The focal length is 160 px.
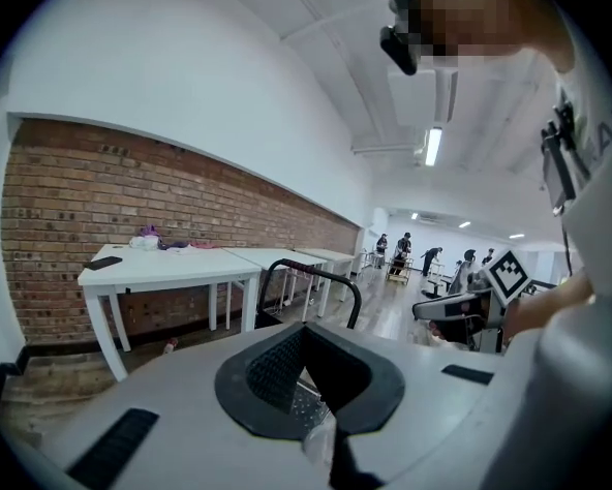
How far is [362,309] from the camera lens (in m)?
2.166

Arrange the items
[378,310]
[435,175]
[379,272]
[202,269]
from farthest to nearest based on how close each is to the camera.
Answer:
[379,272] > [435,175] > [378,310] > [202,269]

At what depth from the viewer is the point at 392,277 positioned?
432.8 cm

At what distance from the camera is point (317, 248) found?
8.285ft

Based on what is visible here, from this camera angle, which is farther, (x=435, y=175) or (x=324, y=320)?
(x=435, y=175)

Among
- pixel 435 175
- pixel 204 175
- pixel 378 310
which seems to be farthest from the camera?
pixel 435 175

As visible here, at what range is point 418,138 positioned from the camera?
1937 millimetres

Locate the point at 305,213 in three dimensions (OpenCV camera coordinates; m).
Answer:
(-0.006, -0.425, 2.071)

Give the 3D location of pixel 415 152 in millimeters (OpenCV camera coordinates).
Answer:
(1858, -1582, 2139)

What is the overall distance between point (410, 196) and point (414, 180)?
44.2 centimetres

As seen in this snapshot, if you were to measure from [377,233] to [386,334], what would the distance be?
4.116m

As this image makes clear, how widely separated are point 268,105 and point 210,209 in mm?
1039

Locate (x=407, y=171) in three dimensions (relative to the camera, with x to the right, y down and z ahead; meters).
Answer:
(2.608, -1.903, 3.410)

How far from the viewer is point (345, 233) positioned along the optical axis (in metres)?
3.437

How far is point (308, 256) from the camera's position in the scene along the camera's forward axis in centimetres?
161.1

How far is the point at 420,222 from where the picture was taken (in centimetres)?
535.3

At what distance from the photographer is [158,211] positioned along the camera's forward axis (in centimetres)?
76.2

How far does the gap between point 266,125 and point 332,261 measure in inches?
58.63

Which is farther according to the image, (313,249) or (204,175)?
(313,249)

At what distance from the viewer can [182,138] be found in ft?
2.228

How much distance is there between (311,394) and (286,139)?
1960 mm

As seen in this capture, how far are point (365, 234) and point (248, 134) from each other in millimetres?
3857

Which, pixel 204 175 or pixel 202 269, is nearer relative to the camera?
pixel 202 269
